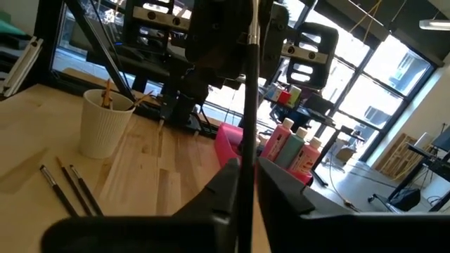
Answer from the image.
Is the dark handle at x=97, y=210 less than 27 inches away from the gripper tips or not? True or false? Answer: true
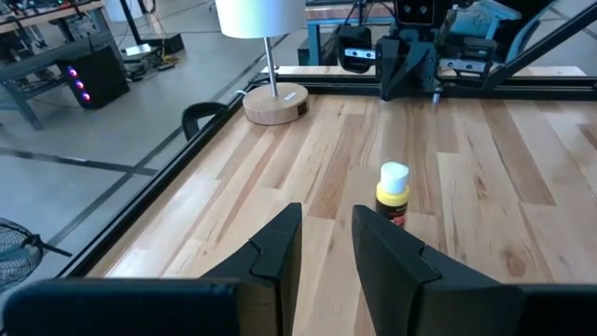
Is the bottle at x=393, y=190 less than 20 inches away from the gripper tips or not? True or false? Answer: true
